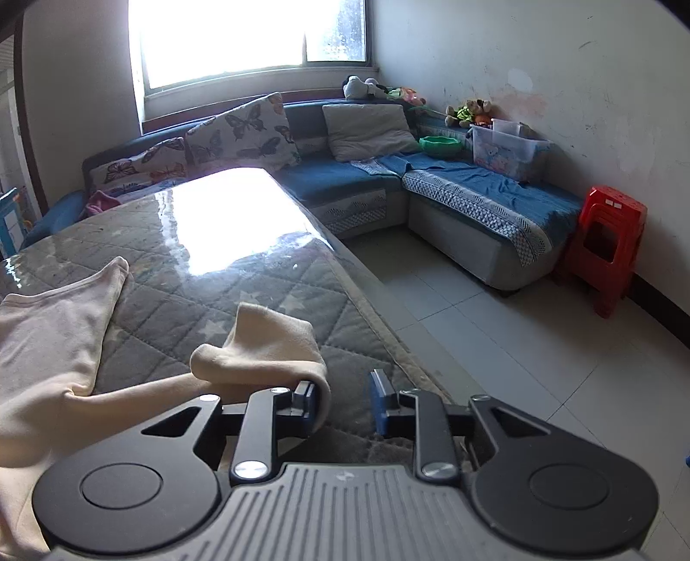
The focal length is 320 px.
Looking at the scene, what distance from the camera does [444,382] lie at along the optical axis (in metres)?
0.17

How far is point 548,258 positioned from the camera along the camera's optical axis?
1165 mm

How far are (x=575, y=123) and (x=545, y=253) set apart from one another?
0.84 m

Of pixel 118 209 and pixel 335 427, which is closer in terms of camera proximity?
pixel 335 427

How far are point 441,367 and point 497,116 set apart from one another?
6.627 ft

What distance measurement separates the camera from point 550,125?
1.28 metres

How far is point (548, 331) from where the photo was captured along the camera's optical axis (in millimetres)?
1051

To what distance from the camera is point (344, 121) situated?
70.11 inches

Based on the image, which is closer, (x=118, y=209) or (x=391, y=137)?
(x=118, y=209)

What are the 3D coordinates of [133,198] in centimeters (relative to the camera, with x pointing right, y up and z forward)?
(-102.9, 48.6, 124.9)

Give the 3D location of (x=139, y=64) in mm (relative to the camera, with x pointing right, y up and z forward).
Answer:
(-1491, 1696, 1474)

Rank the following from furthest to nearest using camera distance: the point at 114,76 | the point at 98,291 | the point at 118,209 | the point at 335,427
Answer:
the point at 114,76 → the point at 118,209 → the point at 98,291 → the point at 335,427

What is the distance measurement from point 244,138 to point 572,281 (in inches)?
74.26

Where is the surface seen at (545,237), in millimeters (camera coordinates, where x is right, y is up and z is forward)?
(760, 233, 1024)

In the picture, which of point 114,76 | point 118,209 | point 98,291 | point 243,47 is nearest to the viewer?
point 98,291

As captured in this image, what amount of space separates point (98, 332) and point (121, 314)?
0.03 m

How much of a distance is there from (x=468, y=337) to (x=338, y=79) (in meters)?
2.43

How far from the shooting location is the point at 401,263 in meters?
1.44

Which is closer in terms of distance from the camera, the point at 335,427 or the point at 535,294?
the point at 335,427

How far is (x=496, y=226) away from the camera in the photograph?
43.08 inches

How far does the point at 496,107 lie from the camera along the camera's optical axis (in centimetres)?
155.4

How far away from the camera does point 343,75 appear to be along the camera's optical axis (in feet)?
7.55

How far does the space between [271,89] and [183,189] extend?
2.20 meters
